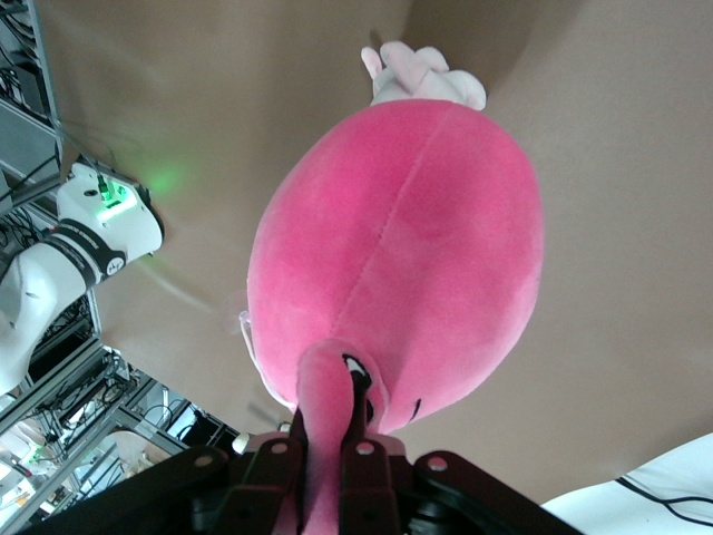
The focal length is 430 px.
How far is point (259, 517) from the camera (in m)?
0.09
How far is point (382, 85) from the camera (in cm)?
42.9
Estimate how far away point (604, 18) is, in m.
0.39
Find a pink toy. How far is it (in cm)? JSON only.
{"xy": [397, 259], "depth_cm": 16.1}
